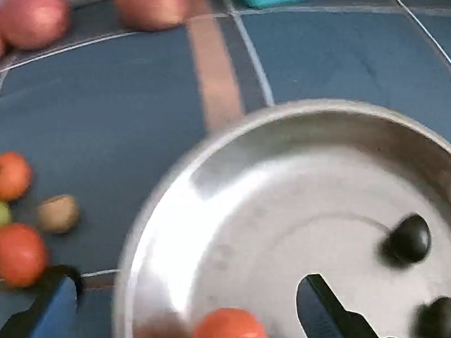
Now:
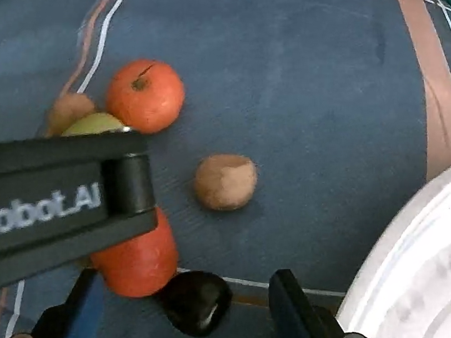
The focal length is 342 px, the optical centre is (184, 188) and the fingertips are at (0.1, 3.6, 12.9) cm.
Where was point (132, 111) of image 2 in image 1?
out of view
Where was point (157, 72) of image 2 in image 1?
[7, 159]
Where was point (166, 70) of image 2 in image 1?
[13, 155]
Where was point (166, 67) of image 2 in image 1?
[14, 154]
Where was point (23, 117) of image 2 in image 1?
out of view
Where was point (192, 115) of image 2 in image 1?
[40, 177]
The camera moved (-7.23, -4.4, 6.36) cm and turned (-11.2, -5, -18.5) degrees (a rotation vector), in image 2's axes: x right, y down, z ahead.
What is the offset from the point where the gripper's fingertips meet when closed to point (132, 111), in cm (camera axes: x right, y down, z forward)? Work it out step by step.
Match in image 1: out of view, so can't triangulate
Estimated depth ~ 14.6 cm
Right of the camera = (x - centre x) * depth / focal length = (132 - 184) * 14.6 / 342 = -2.2 cm
Down from the camera = (y - centre y) * depth / focal length = (111 - 188) * 14.6 / 342 = -3.3 cm
Offset = (right, down, depth) - fingertips = (-2.2, -3.3, 14.6) - (0.1, 3.6, 12.9) = (-2.3, -6.9, 1.7) cm
Between the fingers? no
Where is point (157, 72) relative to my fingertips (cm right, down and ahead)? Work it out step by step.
Match in image 1: (7, 159)
Lens distortion: too large to triangulate
Estimated depth ~ 14.7 cm
Right of the camera ~ -1.2 cm
Down from the camera ~ -5.2 cm
Offset = (right, down, depth) - fingertips = (-1.2, -5.2, 14.7) - (0.1, 3.6, 12.9) = (-1.3, -8.8, 1.8) cm
Between the fingers? no
